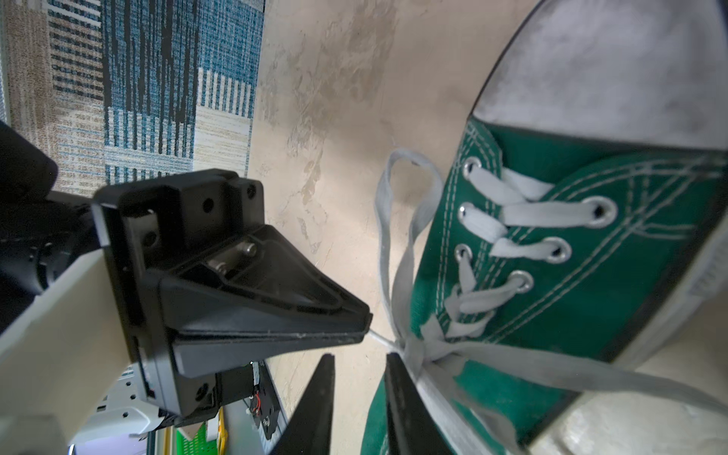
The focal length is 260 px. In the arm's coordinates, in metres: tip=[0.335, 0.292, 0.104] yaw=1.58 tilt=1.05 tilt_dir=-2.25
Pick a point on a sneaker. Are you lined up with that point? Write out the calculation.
Sneaker: at (575, 256)
Where the gripper would land if lowered straight down: (477, 329)
Offset right in the image ≈ 0.054 m
Offset up in the image ≈ 0.039 m
Image right, in the arm's axes = (cos(yaw), sin(yaw)) = (cos(1.58), sin(1.58)) = (-0.009, 1.000)
Image up, in the arm's axes = (-sin(yaw), cos(yaw)) = (-1.000, -0.009)
Move = offset right × image right + offset up × image up = 0.054 × (-0.009, 1.000) + 0.039 × (-1.000, -0.009) = (-0.039, 0.054) m
Goal = tip + move = (0.335, 0.292) + (-0.039, 0.054) = (0.296, 0.346) m
Length of the move = √((-0.039)² + 0.054²) = 0.067 m
Lined up (within 0.02 m)? 0.067 ≥ 0.02, so no
